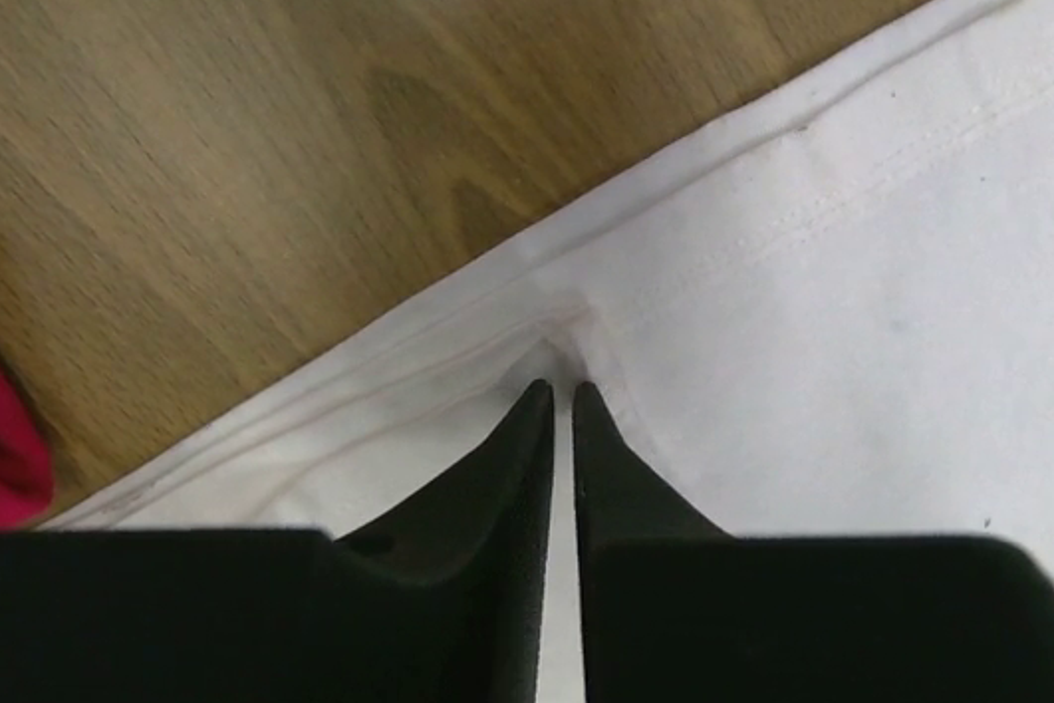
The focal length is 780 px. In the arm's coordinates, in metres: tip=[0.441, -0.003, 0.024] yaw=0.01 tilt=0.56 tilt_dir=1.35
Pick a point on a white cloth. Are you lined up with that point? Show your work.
White cloth: pixel (912, 296)
Spot straight below the gripper: (555, 387)
Error right in the image: about 0.073 m
Error up in the image: about 0.016 m
Image right, in the arm's axes = (cos(yaw), sin(yaw)) = (cos(0.01), sin(0.01)) = (1.000, 0.010)
Image up, in the arm's axes = (-sin(yaw), cos(yaw)) = (-0.010, 1.000)
Move = error right * image right + error up * image up = 0.073 * (1.000, 0.010) + 0.016 * (-0.010, 1.000) = (0.073, 0.017) m
Goal = tip + move = (0.441, -0.003) + (0.073, 0.017) = (0.514, 0.014) m
Length of the move = sqrt(0.073^2 + 0.017^2) = 0.075 m
Lined up (within 0.02 m)? 0.075 >= 0.02, so no
